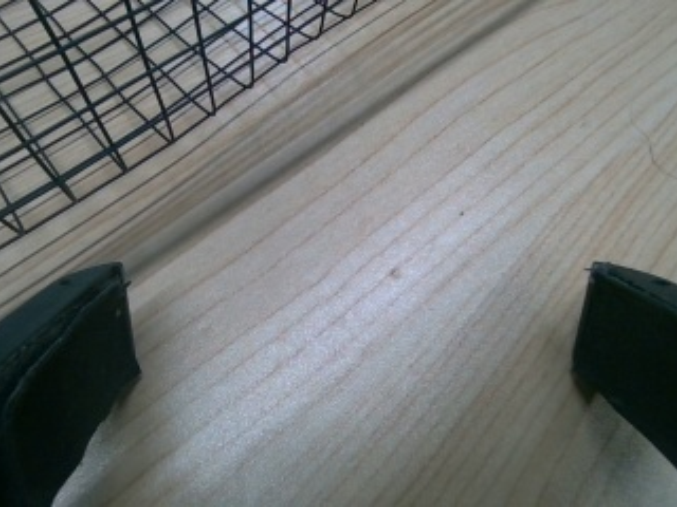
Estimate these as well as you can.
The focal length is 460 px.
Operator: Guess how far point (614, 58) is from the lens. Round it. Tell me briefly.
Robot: 6 in.
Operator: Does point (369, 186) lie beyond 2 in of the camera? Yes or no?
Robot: yes
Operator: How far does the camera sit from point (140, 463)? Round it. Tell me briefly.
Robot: 3 in.
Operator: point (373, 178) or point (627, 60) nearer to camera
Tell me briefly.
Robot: Point (373, 178) is closer.
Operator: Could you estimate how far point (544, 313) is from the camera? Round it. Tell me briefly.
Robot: That's 4 in.
